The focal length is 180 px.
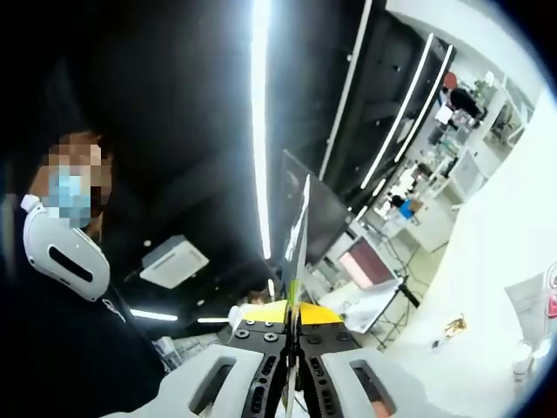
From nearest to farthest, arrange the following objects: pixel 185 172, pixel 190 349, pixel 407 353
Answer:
pixel 407 353, pixel 185 172, pixel 190 349

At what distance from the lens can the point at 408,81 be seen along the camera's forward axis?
290.4 centimetres

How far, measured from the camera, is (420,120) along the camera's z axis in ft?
12.650

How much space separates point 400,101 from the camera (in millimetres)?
3415

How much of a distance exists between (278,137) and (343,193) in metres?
3.289

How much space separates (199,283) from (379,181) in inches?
229.11

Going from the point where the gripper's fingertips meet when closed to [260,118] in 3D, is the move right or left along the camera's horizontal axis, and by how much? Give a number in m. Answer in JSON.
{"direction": "left", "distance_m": 0.315}

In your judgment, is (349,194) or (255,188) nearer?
(255,188)

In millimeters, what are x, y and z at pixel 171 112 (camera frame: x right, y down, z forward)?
(-1181, -1036, 1331)

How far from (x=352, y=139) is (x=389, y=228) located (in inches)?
80.15

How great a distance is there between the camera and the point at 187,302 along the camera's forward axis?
13.134ft

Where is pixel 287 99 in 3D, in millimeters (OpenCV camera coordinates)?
(-26, -1577, 2121)

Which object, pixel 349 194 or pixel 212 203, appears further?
pixel 349 194

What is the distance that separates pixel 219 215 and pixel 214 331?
4.608 metres

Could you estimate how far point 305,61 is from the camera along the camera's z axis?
1.727 metres

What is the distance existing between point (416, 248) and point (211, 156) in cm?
400.6

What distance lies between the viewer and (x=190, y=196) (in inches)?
87.78

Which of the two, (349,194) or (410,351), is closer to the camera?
(410,351)

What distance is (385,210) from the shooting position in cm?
482.3

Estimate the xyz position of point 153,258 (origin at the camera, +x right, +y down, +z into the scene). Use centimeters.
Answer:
(-200.5, 61.2, 212.0)

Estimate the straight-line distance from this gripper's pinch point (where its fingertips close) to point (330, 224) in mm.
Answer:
564

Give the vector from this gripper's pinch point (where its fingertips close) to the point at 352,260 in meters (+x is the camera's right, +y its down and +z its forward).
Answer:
(0.287, 0.156, 0.701)

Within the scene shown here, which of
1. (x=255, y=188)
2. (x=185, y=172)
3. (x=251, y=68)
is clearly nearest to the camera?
(x=251, y=68)

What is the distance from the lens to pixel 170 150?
1616 millimetres

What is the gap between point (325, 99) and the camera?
8.112 ft

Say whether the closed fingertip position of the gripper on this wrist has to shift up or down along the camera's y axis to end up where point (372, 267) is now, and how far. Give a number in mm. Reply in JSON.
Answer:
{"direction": "down", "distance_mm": 161}

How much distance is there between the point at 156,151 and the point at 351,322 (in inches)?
87.05
